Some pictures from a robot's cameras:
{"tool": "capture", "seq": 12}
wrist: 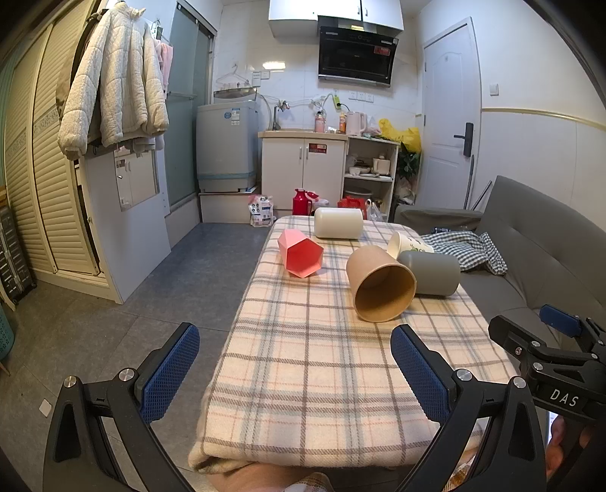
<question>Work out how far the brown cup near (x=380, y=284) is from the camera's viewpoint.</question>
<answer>approximately 36 cm</answer>
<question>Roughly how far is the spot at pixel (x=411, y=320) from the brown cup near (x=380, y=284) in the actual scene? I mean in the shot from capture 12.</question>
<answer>approximately 8 cm</answer>
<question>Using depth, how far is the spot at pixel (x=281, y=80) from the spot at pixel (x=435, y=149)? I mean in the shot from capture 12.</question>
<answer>approximately 160 cm</answer>
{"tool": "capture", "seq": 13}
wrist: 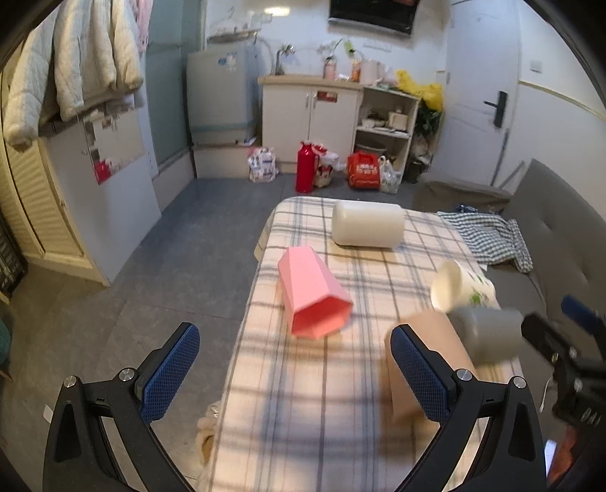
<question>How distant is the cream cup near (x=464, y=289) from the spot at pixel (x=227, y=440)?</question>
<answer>approximately 30 cm</answer>
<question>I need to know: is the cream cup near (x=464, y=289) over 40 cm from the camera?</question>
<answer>nope</answer>
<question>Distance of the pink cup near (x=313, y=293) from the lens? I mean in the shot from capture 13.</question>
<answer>approximately 21 cm</answer>
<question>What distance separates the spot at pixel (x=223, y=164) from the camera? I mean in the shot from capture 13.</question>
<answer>approximately 169 cm</answer>
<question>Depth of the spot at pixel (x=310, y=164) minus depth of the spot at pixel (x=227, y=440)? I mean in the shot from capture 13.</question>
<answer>approximately 129 cm</answer>
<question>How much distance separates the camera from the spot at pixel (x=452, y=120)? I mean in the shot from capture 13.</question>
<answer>approximately 132 cm</answer>
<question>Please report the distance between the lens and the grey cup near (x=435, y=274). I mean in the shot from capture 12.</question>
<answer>approximately 32 cm</answer>
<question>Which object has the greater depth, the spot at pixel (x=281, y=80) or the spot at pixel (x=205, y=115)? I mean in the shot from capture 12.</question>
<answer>the spot at pixel (x=281, y=80)</answer>
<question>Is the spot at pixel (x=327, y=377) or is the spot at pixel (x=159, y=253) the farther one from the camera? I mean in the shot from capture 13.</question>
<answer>the spot at pixel (x=159, y=253)</answer>
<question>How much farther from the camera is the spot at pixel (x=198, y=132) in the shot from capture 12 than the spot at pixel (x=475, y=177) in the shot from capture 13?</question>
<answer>49 cm</answer>
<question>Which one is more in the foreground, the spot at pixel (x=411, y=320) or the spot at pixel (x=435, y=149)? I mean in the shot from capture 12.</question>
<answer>the spot at pixel (x=411, y=320)</answer>
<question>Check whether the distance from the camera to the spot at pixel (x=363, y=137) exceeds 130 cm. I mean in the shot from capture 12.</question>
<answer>yep</answer>
